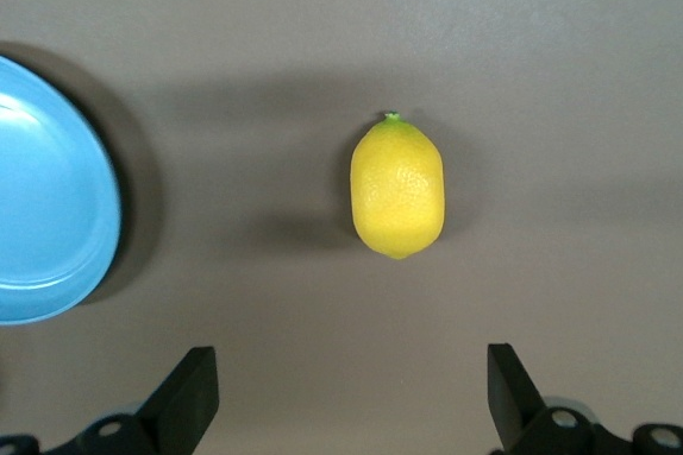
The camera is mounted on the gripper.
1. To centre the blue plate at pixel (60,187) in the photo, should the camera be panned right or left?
Left
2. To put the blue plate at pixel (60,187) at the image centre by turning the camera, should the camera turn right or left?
Left
